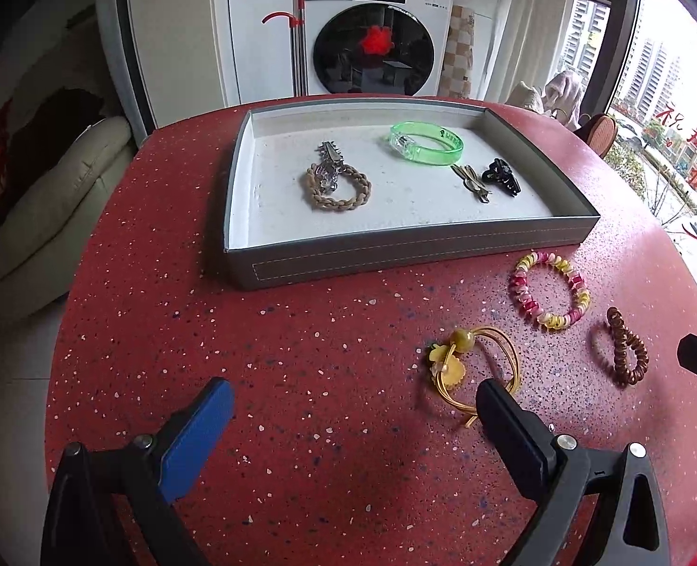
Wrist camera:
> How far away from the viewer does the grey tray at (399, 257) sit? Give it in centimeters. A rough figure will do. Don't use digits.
Seventeen centimetres.
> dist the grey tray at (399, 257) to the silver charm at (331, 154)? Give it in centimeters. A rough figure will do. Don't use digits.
Thirteen centimetres.
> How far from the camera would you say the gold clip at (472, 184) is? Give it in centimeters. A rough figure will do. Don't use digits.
Twenty-three centimetres.
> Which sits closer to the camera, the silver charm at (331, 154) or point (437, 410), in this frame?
Point (437, 410).
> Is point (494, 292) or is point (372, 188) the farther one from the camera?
Point (372, 188).
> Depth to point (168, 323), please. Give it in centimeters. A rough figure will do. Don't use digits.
Sixteen centimetres.
